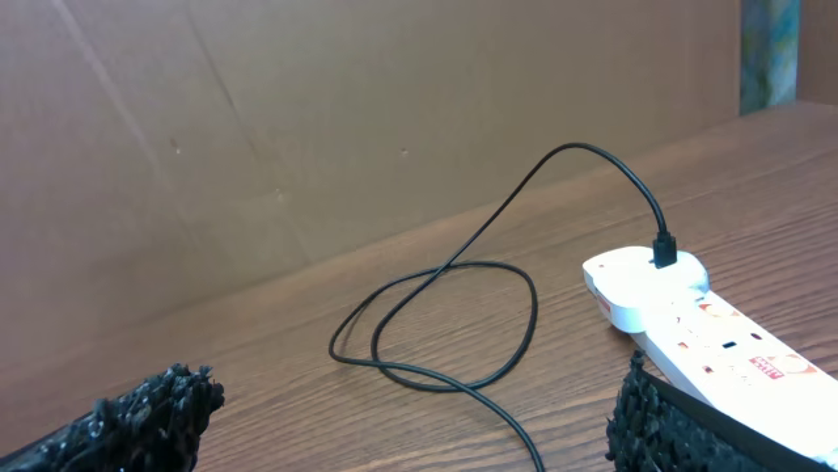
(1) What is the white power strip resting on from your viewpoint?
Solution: The power strip is on a brown wood-grain surface.
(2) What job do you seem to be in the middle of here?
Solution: Handling a plugged-in charging cable
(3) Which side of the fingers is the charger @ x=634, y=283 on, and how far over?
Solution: The arm's lateral step to align the jaws with the charger @ x=634, y=283 is 6.0 inches to the right.
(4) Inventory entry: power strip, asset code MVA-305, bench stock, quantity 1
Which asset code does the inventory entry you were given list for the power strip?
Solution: MVA-305
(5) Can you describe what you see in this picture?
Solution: A black cable lies looped on a brown wood-grain surface and runs to a white plug on a white power strip, with two dark, rough-textured gripper fingers at the bottom edge.
